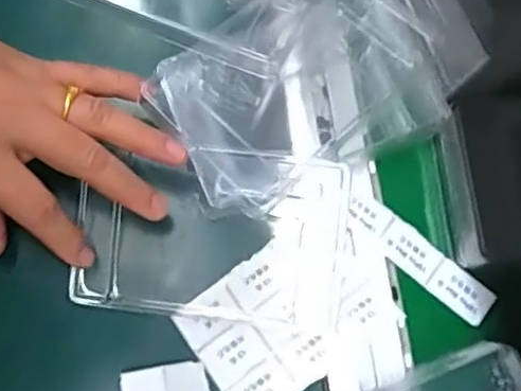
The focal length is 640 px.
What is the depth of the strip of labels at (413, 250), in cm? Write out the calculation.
Endpoints: (349, 201), (488, 314)
True span ≈ 9.4 cm
Span in the image = √((488 − 349)² + (314 − 201)²) = 179 px
Depth = focal length × true span / span in the image = 640 × 9.4 / 179 = 33.6 cm
